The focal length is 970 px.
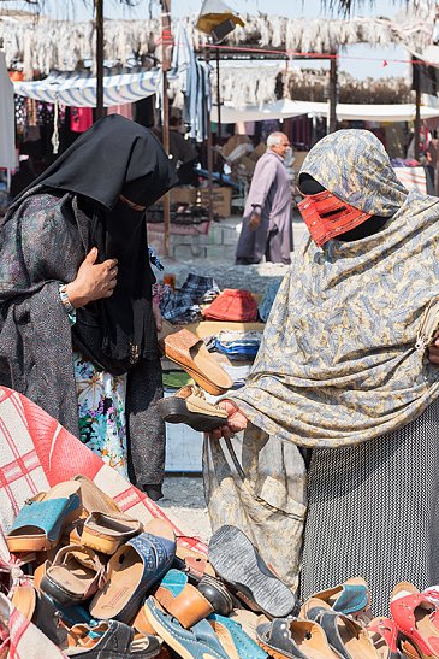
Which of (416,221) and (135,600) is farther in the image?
(416,221)

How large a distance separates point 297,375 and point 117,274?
0.66 m

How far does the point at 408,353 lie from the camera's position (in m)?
2.60

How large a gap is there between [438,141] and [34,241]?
1865 centimetres

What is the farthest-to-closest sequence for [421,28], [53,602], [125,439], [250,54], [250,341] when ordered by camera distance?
[250,54]
[421,28]
[250,341]
[125,439]
[53,602]

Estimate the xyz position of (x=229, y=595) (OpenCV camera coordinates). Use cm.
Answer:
(2, 57, 205)

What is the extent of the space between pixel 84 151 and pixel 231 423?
2.95 ft

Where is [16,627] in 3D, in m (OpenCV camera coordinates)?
(-0.36, 0.52, 1.70)

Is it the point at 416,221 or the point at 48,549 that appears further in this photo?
the point at 416,221

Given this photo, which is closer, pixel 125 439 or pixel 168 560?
pixel 168 560

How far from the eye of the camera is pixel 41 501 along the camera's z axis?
7.16 feet

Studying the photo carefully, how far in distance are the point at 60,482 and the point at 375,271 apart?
1.00 meters

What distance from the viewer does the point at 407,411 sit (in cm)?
258

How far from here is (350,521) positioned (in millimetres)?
2720

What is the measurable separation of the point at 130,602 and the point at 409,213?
4.28ft

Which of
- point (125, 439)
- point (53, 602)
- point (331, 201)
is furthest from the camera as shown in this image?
point (125, 439)

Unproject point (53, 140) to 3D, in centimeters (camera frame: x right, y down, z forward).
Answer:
(-237, -269, 1383)

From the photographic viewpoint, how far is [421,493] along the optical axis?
8.73 feet

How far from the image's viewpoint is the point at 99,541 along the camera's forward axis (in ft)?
6.66

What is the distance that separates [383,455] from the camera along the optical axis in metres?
2.67

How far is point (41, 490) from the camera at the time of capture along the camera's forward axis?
236cm

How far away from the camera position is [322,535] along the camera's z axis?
2.76 metres

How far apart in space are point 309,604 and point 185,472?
2869mm
